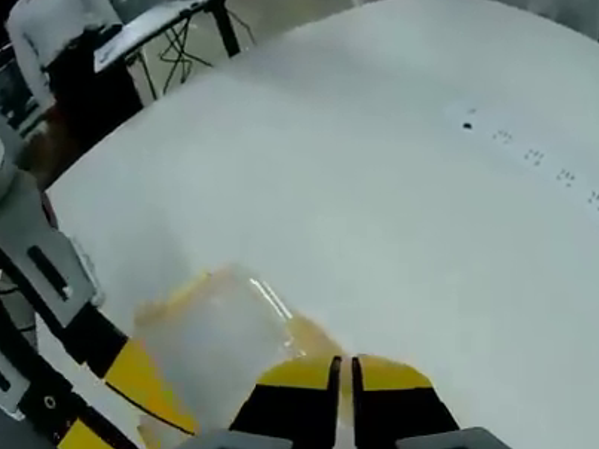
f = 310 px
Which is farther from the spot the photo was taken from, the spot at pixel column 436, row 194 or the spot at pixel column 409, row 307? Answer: the spot at pixel column 436, row 194
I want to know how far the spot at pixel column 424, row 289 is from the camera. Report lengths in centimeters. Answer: 22.0 centimeters
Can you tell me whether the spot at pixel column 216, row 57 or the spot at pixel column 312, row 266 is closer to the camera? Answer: the spot at pixel column 312, row 266
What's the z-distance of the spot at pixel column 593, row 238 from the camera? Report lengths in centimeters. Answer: 19.1 centimeters
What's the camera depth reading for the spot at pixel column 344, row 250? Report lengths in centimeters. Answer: 25.8 centimeters
